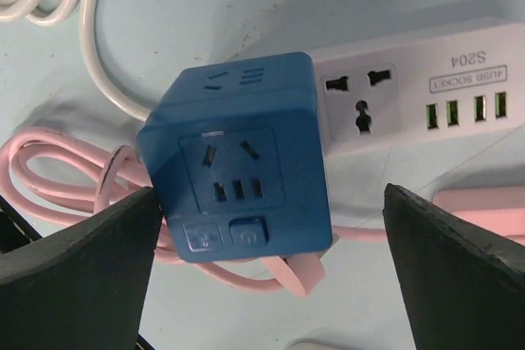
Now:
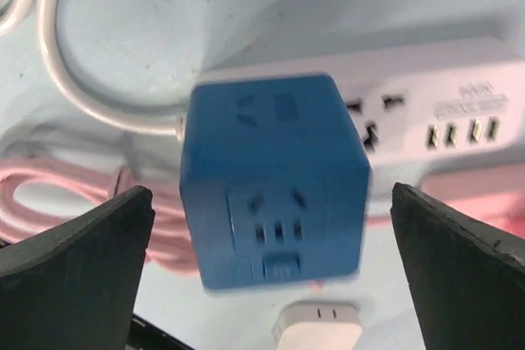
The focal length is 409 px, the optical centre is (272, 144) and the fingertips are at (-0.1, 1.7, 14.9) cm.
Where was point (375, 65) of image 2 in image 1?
[363, 46]
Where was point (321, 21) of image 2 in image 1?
[314, 13]
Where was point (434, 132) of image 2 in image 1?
[433, 110]
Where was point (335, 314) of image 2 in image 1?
out of view
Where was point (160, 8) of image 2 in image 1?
out of view
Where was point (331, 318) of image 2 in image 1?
out of view
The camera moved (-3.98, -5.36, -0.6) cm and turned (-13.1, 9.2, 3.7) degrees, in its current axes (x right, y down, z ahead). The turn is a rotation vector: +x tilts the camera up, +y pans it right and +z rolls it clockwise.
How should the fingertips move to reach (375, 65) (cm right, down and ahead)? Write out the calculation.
Match in image 1: (363, 46)
Lens distortion: small
Without the rotation = (363, 46) rotated by (13.1, -9.2, -3.7) degrees = (291, -61)
Disparity in y = -61 - 65 = -126 px
Pixels from centre = -61 - 144 = -205 px
Depth = (focal length * move down - pixels from centre * move ahead) / disparity = (409 * (-5.36) - (-205) * (-0.6)) / (-126) = (-2192.24 - 123) / (-126) = -2315.24 / (-126) = 18.4 cm
Right of the camera = (x - centre x) * depth / focal length = (375 - 272) * 18.4 / 409 = 4.6 cm
Down from the camera = (y - centre y) * depth / focal length = (65 - 144) * 18.4 / 409 = -3.6 cm
From the fingertips = (right, down, depth) - fingertips = (4.6, -3.6, 18.4) - (-0.1, 1.7, 14.9) = (4.7, -5.3, 3.5) cm
Is that point where the fingertips would close? no
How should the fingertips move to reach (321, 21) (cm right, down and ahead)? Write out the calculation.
Match in image 1: (314, 13)
Lens distortion: small
Without the rotation = (314, 13) rotated by (13.1, -9.2, -3.7) degrees = (236, -101)
Disparity in y = -101 - 21 = -122 px
Pixels from centre = -101 - 144 = -245 px
Depth = (focal length * move down - pixels from centre * move ahead) / disparity = (409 * (-5.36) - (-245) * (-0.6)) / (-122) = (-2192.24 - 147) / (-122) = -2339.24 / (-122) = 19.2 cm
Right of the camera = (x - centre x) * depth / focal length = (321 - 272) * 19.2 / 409 = 2.3 cm
Down from the camera = (y - centre y) * depth / focal length = (21 - 144) * 19.2 / 409 = -5.8 cm
From the fingertips = (right, down, depth) - fingertips = (2.3, -5.8, 19.2) - (-0.1, 1.7, 14.9) = (2.4, -7.5, 4.3) cm
Is that point where the fingertips would close? no
